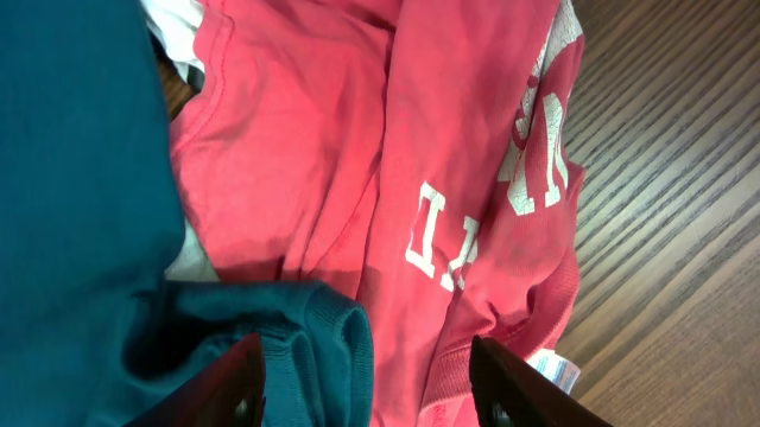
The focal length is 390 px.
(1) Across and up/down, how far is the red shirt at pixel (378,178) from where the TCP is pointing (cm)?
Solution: 0.0 centimeters right and 1.2 centimeters up to line up with the red shirt.
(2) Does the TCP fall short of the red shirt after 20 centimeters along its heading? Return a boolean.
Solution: False
